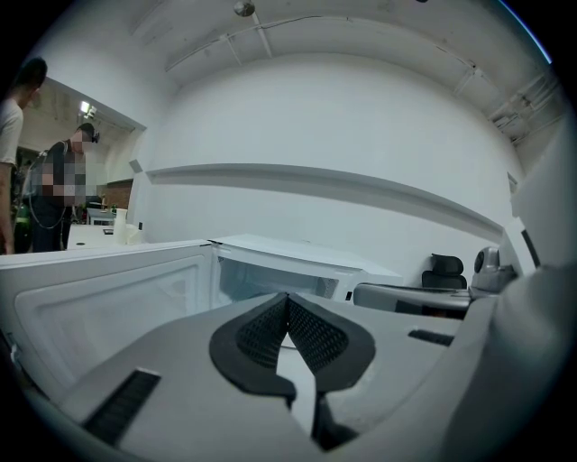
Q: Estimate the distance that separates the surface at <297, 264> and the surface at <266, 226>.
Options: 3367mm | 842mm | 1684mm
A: 842mm
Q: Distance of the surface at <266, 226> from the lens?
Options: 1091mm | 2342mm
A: 1091mm
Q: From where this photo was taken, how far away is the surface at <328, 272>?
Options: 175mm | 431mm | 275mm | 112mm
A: 275mm
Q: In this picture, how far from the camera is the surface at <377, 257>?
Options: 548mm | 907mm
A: 907mm
